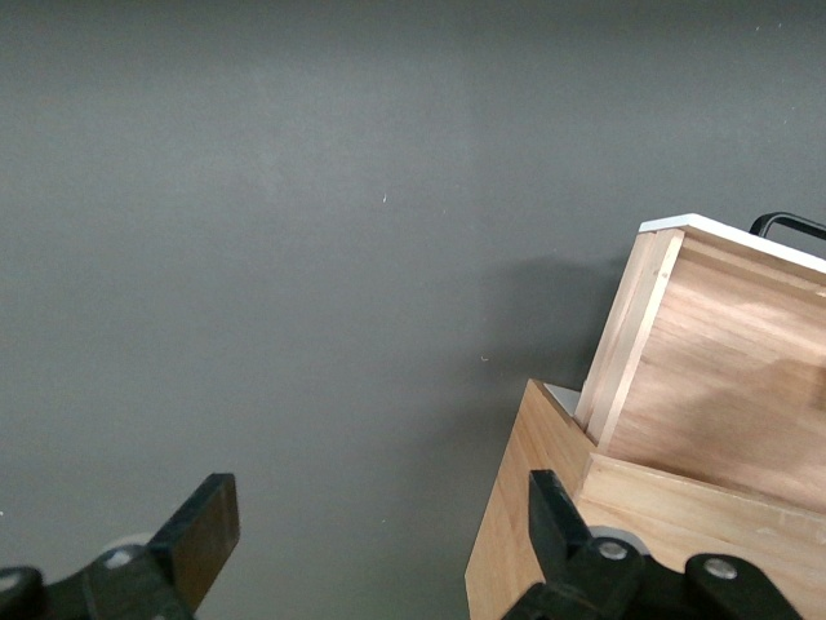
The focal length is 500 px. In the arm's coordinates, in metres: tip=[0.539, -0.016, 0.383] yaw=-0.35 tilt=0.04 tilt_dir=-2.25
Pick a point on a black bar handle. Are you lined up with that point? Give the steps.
Black bar handle: pixel (781, 218)
Where the gripper would land: (412, 327)
Error right in the picture ≈ 0.300 m
Error up in the picture ≈ 0.104 m
Picture right, in the arm's axes = (cos(yaw), sin(yaw)) = (cos(-0.35), sin(-0.35)) = (0.939, -0.343)
Picture up, in the arm's axes = (-sin(yaw), cos(yaw)) = (0.343, 0.939)
Move = error right × picture right + error up × picture up = 0.300 × (0.939, -0.343) + 0.104 × (0.343, 0.939) = (0.317, -0.005) m
New position = tip + move = (0.539, -0.016) + (0.317, -0.005) = (0.856, -0.021) m
Length of the move = √(0.317² + (-0.005)²) = 0.317 m
Lined up (within 0.02 m)? 0.317 ≥ 0.02, so no
